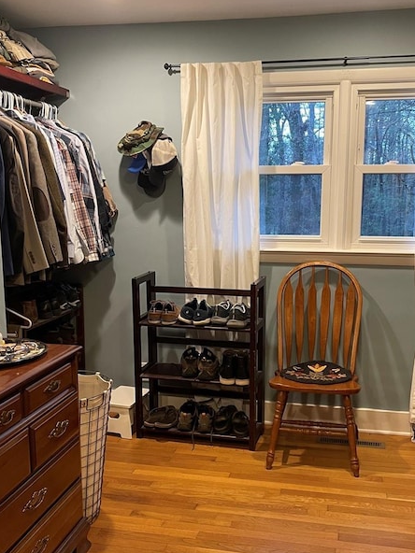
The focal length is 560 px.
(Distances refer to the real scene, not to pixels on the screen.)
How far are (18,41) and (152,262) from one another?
1.42 m

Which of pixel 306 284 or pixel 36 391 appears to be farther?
pixel 306 284

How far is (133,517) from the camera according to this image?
246 cm

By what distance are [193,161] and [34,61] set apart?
101 cm

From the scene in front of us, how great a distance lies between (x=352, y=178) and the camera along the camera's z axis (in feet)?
10.5

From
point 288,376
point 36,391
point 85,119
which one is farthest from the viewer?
point 85,119

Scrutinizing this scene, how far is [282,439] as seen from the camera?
3.24 metres

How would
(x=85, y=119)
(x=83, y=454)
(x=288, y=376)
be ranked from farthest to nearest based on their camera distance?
(x=85, y=119) → (x=288, y=376) → (x=83, y=454)

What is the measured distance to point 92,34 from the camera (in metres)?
3.38

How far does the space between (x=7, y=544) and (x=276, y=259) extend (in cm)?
212

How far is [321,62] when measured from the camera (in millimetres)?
3115

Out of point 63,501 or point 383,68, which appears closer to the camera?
point 63,501

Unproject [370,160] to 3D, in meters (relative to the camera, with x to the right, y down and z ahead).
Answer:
(0.94, -0.67, 3.20)

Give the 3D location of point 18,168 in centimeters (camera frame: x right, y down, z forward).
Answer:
(-85, -49, 258)

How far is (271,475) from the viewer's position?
2.81m

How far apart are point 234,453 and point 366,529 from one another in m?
0.93

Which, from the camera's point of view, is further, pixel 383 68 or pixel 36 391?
pixel 383 68

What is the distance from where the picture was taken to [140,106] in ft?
11.1

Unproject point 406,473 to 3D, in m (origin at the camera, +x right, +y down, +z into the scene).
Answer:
(1.03, 1.02, 2.81)

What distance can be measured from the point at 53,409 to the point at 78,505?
0.47m

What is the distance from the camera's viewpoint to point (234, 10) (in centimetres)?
306

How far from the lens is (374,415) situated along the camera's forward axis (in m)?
3.30

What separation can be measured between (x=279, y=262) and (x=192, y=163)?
771mm
